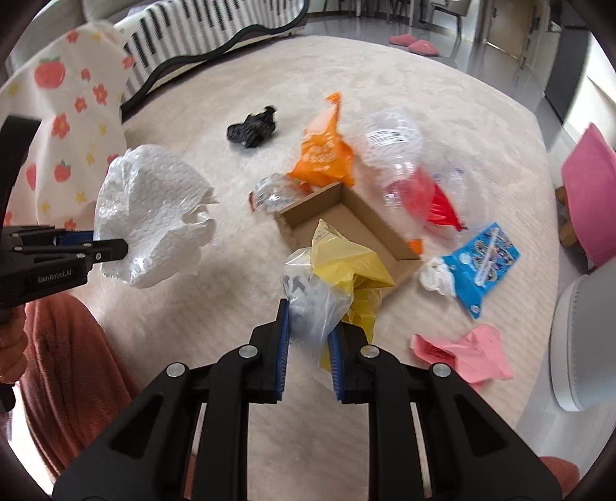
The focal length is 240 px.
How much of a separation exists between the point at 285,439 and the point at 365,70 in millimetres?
920

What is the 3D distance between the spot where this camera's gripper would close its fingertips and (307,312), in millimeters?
22

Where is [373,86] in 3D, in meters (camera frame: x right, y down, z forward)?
(0.185, -0.452, 0.535)

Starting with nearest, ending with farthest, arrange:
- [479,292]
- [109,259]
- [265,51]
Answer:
[109,259]
[479,292]
[265,51]

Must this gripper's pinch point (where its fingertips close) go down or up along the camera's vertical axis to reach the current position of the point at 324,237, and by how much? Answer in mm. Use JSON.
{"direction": "up", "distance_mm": 42}

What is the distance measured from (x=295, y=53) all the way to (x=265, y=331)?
3.576 ft

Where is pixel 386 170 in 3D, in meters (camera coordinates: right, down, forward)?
(0.103, -0.101, 0.288)

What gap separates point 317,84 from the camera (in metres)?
0.551

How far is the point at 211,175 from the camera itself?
1.264 ft

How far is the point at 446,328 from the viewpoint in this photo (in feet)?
0.772

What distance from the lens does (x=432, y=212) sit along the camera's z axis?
27.4cm

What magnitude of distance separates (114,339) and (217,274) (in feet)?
0.671

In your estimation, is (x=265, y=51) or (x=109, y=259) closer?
(x=109, y=259)

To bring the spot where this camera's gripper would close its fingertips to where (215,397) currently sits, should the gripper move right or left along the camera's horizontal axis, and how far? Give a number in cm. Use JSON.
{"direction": "left", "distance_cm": 2.7}

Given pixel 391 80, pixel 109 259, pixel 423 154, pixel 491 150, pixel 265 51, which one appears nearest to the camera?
pixel 109 259

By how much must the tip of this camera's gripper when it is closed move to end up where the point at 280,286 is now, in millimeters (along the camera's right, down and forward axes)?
(-34, 9, 148)

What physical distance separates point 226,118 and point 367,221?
1.432 ft

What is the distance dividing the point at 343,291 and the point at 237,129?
1.308 ft

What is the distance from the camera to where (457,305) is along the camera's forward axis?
0.810 feet

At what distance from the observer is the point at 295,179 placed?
0.343 metres

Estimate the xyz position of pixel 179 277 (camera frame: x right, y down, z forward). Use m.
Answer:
(-0.177, 0.041, 0.291)

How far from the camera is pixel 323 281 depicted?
10.7 cm

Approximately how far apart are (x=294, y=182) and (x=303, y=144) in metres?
0.061

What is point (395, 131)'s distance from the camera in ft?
1.070

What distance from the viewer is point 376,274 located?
0.364 feet

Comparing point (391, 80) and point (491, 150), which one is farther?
point (391, 80)

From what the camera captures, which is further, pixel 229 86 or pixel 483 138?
pixel 229 86
